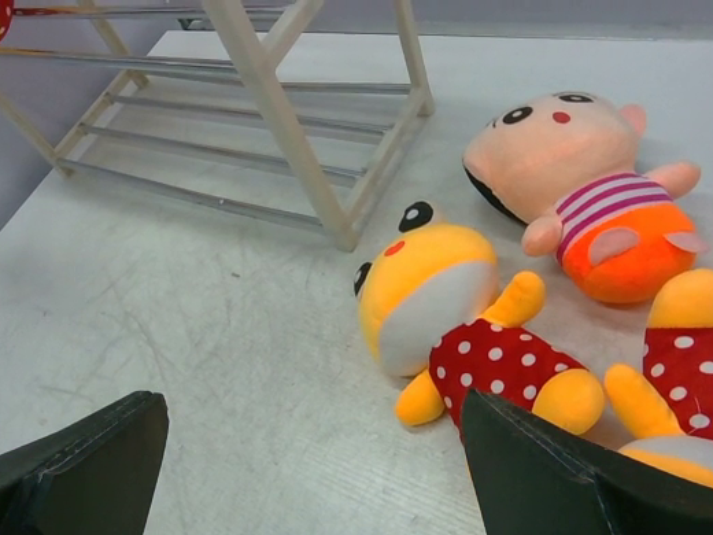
- After rotating the image a quarter turn to the right, would the red dotted dress seen at <486, 357> sit above or below the yellow-orange stuffed toy seen at <687, 410>?
- Above.
- Were the wrist camera rolled upside down about its lens axis, would the red dotted dress seen at <486, 357> show up to the left or right of the yellow-orange stuffed toy seen at <687, 410>?
- Right.
